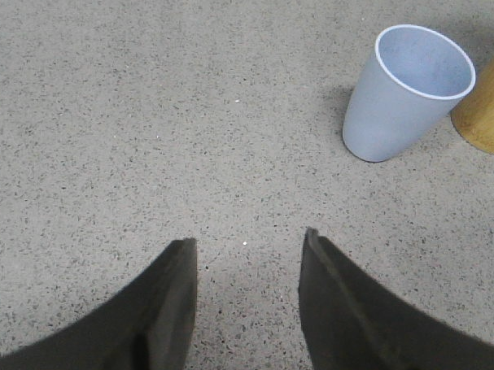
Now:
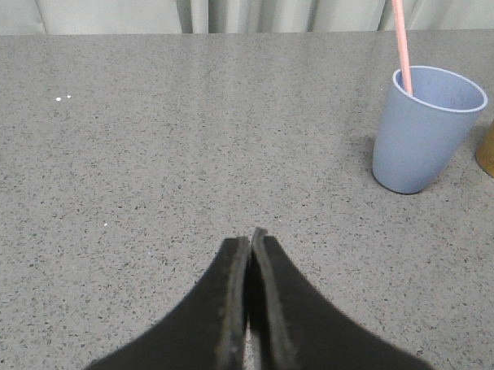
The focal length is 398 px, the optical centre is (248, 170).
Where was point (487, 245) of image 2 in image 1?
[446, 221]
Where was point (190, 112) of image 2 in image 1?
[142, 53]
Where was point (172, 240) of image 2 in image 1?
[125, 228]
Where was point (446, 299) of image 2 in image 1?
[399, 285]
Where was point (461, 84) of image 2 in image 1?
[451, 51]
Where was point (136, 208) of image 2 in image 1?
[82, 189]
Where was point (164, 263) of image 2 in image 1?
[117, 258]
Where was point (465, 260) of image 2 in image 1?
[423, 240]
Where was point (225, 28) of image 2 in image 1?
out of view
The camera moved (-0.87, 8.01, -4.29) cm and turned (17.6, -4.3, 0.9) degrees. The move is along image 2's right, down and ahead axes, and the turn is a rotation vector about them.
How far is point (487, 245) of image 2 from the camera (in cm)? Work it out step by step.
Match in image 1: (446, 221)
Lens distortion: small
With the camera's turn undone = (446, 221) rotated by (-17.6, 4.3, -0.9) degrees = (508, 356)
Shift in y = 356 − 245 = 111 px
Pixels from centre = 356 − 170 = 186 px
Depth = (focal length × move down − pixels from centre × move ahead) / shift = (398 × 8.01 − 186 × (-4.29)) / 111 = (3187.98 − (-797.94)) / 111 = 3985.92 / 111 = 35.9 cm
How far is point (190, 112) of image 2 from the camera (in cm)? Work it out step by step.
Match in image 1: (142, 53)
Lens distortion: small
With the camera's turn undone = (142, 53) rotated by (-17.6, 4.3, -0.9) degrees = (176, 181)
Shift in y = 181 − 112 = 69 px
Pixels from centre = 181 − 170 = 11 px
Depth = (focal length × move down − pixels from centre × move ahead) / shift = (398 × 8.01 − 11 × (-4.29)) / 69 = (3187.98 − (-47.19)) / 69 = 3235.17 / 69 = 46.9 cm
